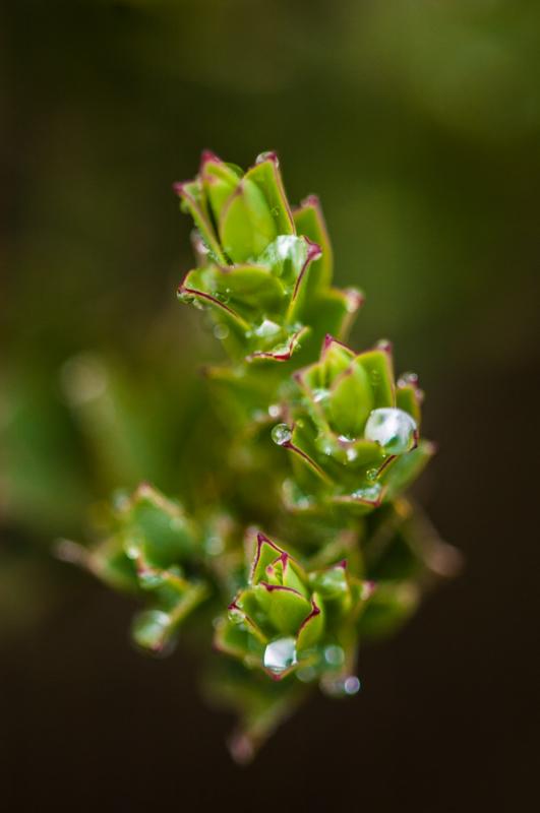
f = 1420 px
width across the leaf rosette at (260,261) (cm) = 0.9
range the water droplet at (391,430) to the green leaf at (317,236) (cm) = 1.3
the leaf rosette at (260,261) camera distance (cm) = 7.7
